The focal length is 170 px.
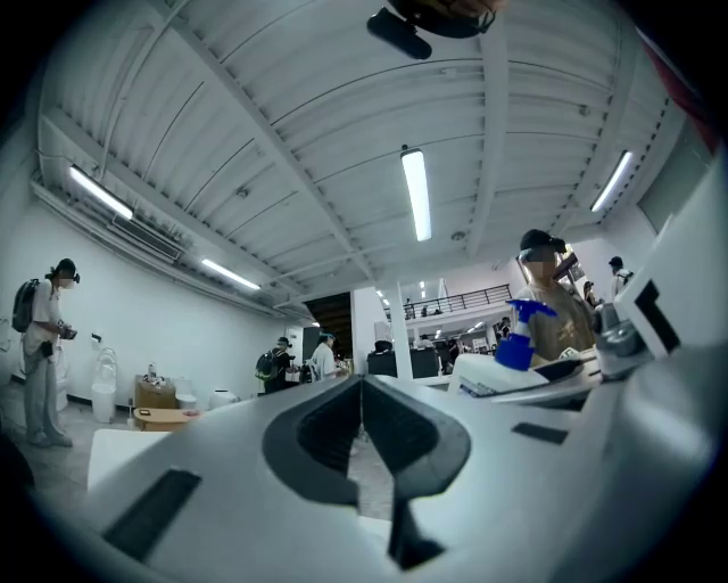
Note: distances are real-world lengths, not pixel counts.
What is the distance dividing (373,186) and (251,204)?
1.440 metres

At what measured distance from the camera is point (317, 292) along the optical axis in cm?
358.7

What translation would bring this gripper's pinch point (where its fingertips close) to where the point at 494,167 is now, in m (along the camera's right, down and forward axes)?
(1.281, -1.263, 1.109)

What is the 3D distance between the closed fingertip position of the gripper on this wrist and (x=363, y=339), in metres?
3.534

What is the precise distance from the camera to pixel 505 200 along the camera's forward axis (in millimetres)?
1755

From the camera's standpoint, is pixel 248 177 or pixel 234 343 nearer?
pixel 248 177

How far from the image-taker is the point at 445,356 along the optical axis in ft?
10.013

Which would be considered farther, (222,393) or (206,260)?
(222,393)

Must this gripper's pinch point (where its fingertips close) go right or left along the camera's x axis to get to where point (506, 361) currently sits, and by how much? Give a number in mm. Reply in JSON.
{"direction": "right", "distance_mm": 109}

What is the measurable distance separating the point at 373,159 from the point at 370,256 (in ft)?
5.467

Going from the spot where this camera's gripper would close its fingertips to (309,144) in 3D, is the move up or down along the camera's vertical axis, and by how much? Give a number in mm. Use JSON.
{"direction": "up", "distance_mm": 1358}

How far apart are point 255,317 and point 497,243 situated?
18.534 ft

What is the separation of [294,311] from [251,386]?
2.184 m

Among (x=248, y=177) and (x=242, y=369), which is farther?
(x=242, y=369)

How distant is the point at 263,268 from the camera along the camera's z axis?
2.771 metres

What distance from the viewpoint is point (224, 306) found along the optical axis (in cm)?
321.3

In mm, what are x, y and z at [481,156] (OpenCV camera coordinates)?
(1218, -1380, 1276)

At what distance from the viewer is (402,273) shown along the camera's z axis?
3106 mm

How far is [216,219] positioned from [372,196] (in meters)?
2.064

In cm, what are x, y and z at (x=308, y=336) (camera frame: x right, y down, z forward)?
(-121.6, 102.7, 366.9)

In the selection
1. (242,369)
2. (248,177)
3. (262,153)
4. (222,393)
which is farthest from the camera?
(242,369)

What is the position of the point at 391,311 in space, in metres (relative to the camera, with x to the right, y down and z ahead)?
(0.500, 0.361, 2.936)

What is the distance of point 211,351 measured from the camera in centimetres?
267.8

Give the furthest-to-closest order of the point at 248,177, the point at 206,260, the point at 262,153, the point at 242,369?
the point at 242,369
the point at 206,260
the point at 248,177
the point at 262,153

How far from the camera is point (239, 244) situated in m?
2.286

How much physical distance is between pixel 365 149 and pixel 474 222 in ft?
5.867

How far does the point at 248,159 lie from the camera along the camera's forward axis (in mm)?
1218
